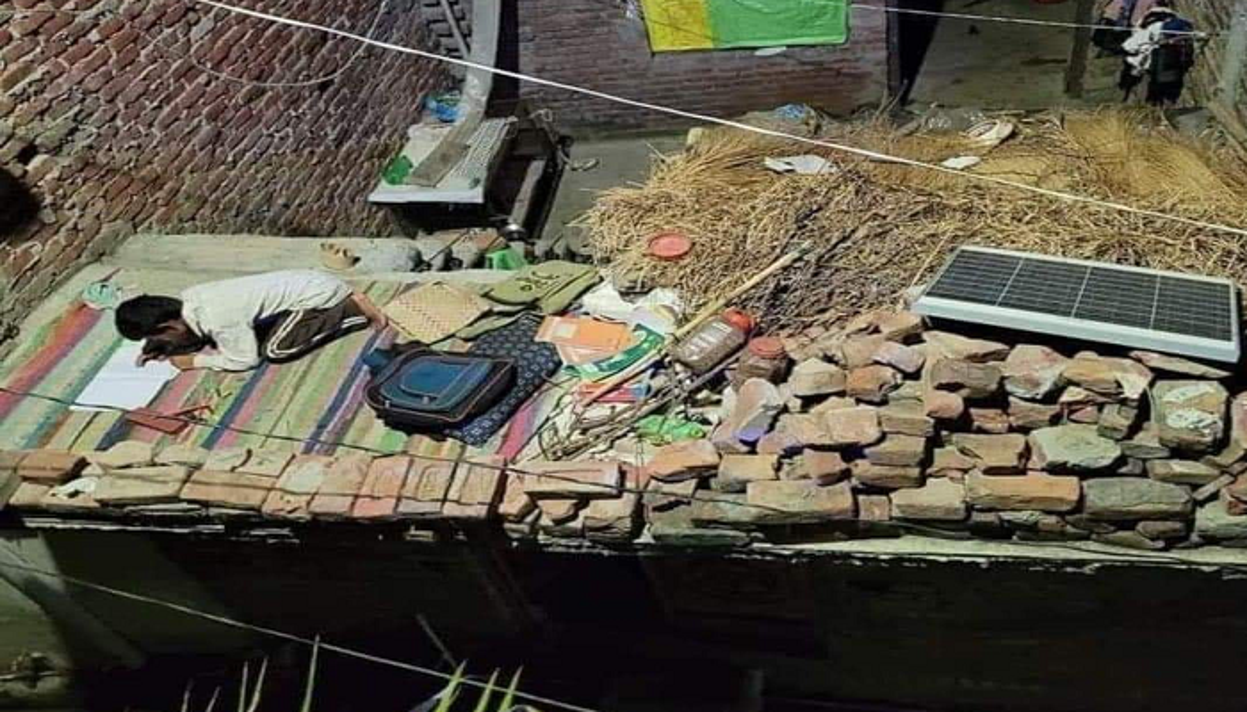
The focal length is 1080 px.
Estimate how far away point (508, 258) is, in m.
8.008
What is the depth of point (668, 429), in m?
5.465
